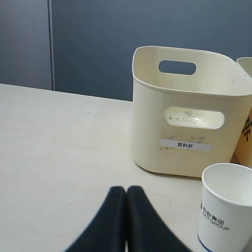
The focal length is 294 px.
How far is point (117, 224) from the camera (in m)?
0.09
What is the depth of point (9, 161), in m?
0.48
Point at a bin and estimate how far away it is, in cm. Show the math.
Pixel: (147, 126)
Endpoints: (133, 107), (246, 118)
Span in pixels = sqrt((246 - 133)^2 + (118 - 107)^2) = 114 px
Actual span: about 16.8 cm
Depth = focal length * actual span / span in pixels = 294 * 16.8 / 114 = 43.3 cm
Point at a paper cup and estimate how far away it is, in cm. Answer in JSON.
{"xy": [234, 209], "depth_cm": 30.9}
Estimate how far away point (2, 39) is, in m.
1.02
